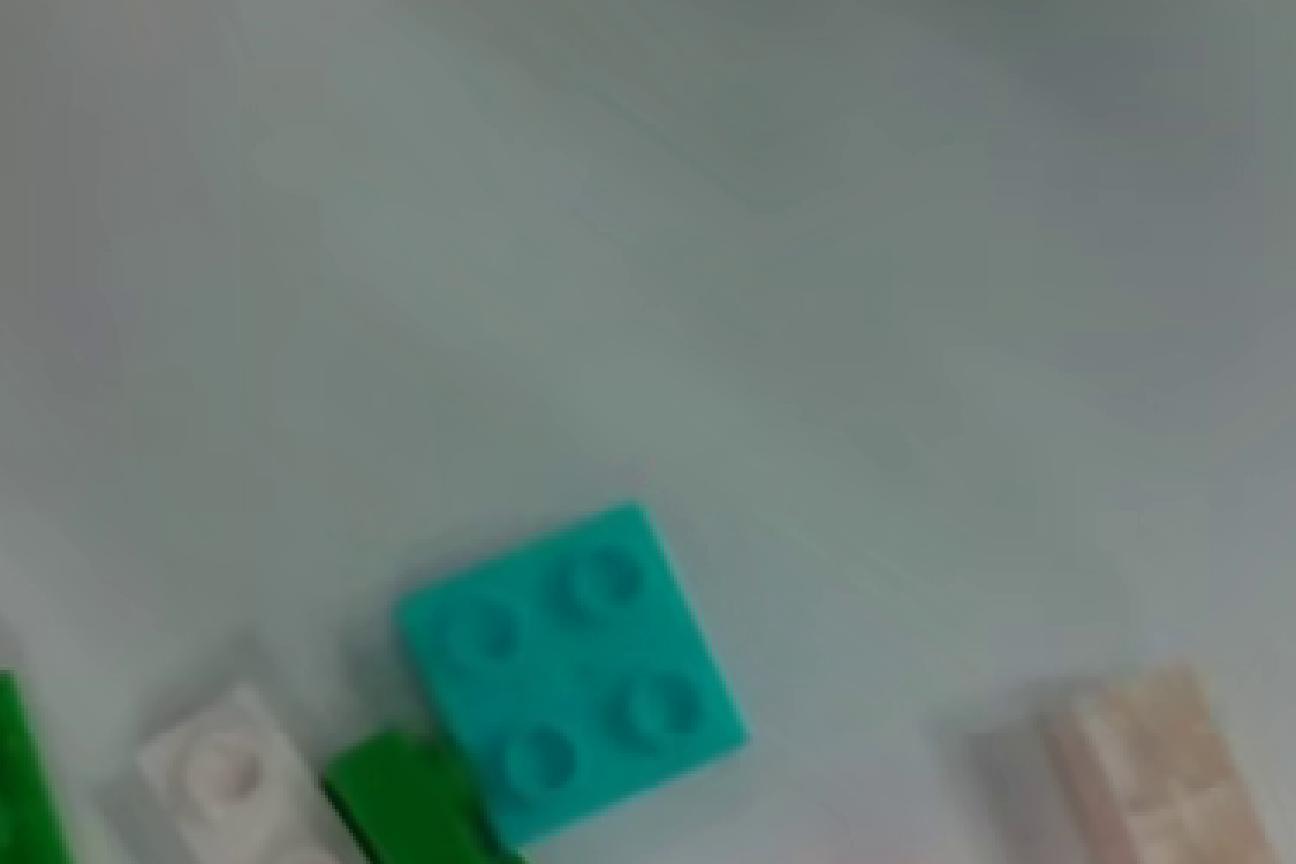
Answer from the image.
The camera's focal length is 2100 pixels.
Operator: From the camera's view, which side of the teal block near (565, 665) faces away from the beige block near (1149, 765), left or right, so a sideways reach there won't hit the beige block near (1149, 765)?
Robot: left
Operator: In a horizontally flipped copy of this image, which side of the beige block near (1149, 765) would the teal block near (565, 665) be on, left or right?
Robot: right
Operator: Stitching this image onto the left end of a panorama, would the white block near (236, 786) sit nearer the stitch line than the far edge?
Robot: no
